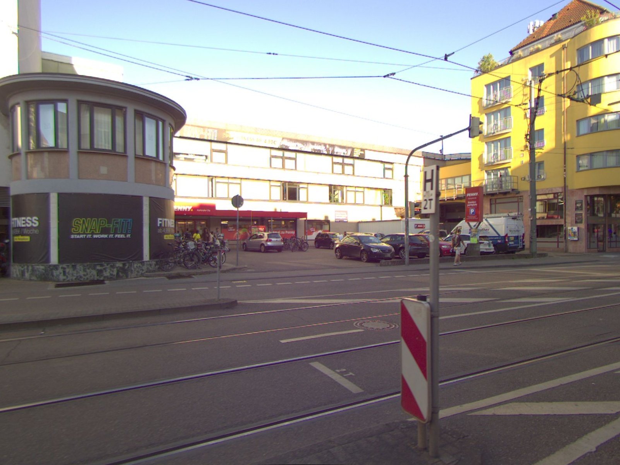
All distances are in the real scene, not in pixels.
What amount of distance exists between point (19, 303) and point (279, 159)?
30.1 metres

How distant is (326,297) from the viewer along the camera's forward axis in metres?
9.42

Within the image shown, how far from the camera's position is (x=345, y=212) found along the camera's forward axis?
40873 millimetres

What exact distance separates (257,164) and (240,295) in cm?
2736

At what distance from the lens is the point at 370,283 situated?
39.4 feet

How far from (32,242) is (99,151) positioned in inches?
148

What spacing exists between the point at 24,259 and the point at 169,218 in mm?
5199

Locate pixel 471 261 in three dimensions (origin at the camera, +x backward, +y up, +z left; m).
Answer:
(-19.74, -1.45, -8.30)

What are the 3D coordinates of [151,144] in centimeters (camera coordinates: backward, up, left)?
(-1515, 337, 633)

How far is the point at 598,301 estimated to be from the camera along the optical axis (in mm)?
8546

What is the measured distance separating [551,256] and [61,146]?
84.0 ft

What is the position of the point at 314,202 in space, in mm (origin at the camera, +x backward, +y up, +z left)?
(-38929, 2955, -448)

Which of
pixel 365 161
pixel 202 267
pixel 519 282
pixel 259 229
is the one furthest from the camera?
pixel 365 161

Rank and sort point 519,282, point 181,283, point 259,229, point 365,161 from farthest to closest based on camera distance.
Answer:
point 365,161, point 259,229, point 181,283, point 519,282

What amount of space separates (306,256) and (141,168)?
35.0ft

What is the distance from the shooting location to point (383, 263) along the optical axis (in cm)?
1839

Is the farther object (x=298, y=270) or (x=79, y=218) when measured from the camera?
(x=298, y=270)

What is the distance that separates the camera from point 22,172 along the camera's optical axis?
13.1 metres

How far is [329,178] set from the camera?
3992 cm

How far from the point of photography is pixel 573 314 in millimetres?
7256

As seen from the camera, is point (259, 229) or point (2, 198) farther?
point (259, 229)

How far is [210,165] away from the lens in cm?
3334

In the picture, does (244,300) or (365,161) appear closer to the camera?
(244,300)
